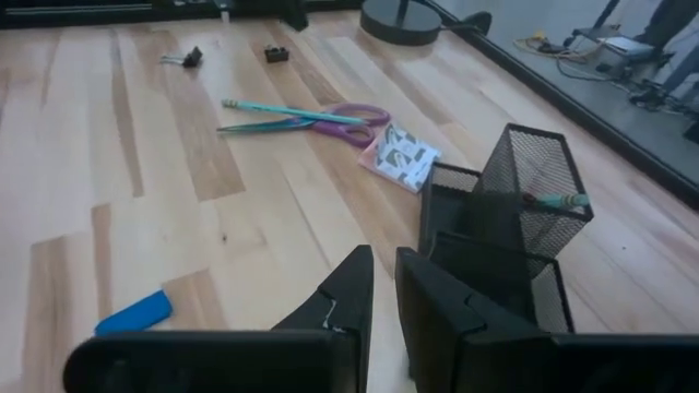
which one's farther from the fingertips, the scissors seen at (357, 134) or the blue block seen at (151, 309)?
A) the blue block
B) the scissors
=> B
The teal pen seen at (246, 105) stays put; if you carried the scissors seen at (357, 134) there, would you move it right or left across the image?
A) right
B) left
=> B
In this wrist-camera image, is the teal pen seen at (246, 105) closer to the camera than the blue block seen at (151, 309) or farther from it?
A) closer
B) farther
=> B
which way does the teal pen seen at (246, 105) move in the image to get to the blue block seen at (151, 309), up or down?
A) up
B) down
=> B
